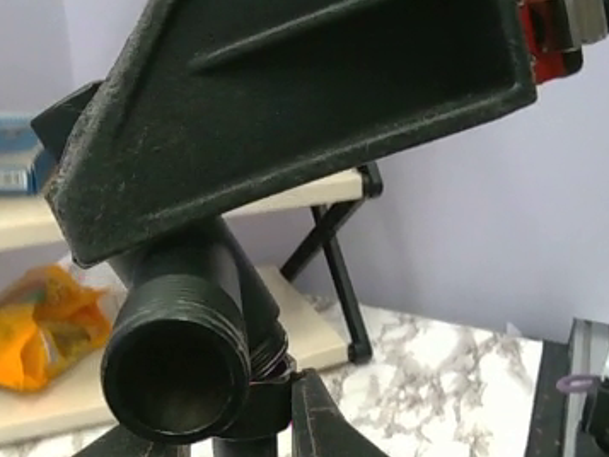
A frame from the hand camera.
How far off is point (396, 70) from whoever took this picture? In millimetres, please. Number only. -> 117
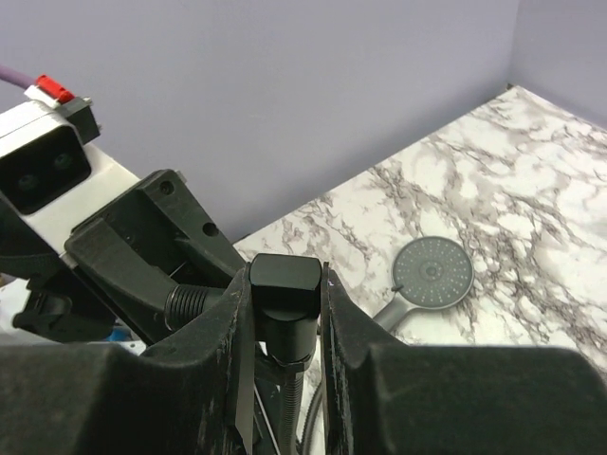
How far off is point (333, 232) from whoever took this picture? In millimetres, please. Number only. -> 687
